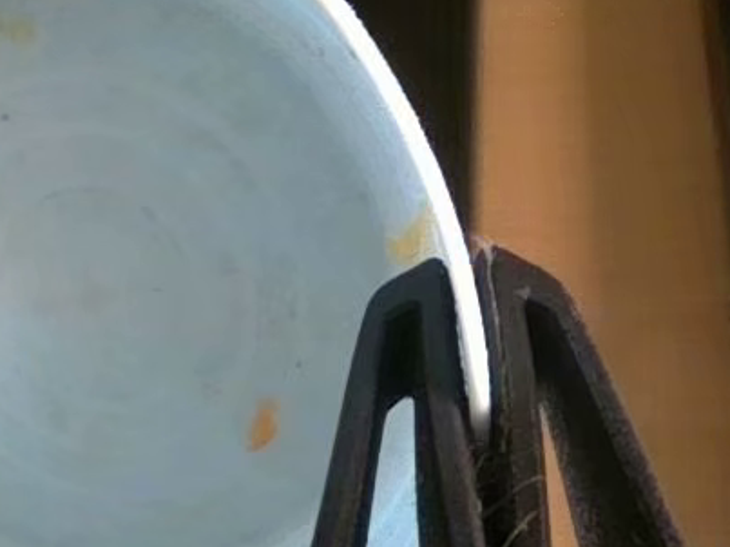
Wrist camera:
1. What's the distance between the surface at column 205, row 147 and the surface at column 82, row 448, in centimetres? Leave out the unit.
4.9
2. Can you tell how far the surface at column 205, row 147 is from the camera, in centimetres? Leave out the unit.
15.6
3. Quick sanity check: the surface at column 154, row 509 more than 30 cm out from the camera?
no
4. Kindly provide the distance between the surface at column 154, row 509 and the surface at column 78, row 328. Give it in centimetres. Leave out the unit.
2.8
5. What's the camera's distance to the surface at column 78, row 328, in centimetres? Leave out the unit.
16.9
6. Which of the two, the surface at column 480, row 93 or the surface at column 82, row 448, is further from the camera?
surface at column 480, row 93
